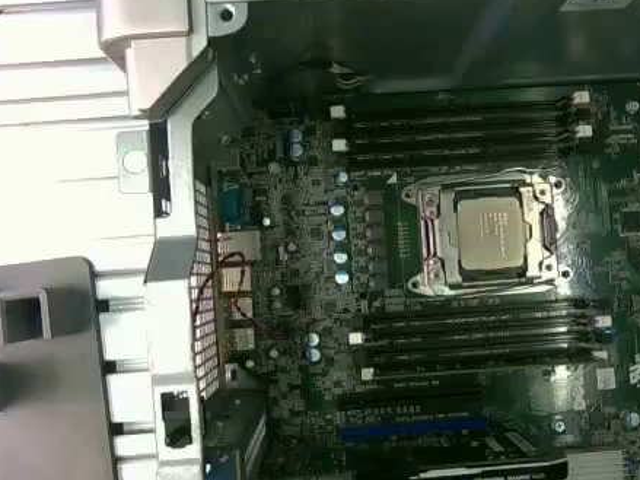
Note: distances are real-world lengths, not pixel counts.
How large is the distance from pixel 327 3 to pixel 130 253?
222 millimetres

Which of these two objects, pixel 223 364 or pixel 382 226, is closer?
pixel 223 364

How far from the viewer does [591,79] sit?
0.358m

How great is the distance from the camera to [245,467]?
25.8 centimetres

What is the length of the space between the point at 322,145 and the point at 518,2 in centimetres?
15.1

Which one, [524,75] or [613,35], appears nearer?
[613,35]

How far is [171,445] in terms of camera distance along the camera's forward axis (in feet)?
0.667

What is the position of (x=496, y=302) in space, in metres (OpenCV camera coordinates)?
(0.109, 0.039, 0.352)

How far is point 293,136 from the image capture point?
0.356 metres

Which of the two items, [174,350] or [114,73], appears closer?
[174,350]

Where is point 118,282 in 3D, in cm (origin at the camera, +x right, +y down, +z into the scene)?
(-12.9, 2.7, 37.6)

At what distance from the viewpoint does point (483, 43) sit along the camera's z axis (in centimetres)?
29.1

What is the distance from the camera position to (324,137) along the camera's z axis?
36.1 cm

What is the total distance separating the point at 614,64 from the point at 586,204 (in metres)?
0.085

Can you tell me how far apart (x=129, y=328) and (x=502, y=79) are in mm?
282

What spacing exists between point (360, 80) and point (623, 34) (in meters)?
0.142

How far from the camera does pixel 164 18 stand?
0.699ft

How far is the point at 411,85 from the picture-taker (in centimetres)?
35.7

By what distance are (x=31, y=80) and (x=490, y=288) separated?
325 millimetres

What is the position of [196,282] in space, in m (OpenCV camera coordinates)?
(-0.047, 0.016, 0.220)

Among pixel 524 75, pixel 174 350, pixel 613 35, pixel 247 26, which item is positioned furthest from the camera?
pixel 524 75

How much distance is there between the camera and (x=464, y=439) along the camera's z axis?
12.55 inches

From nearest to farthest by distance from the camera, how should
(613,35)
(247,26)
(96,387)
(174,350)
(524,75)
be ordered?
(174,350), (247,26), (613,35), (524,75), (96,387)
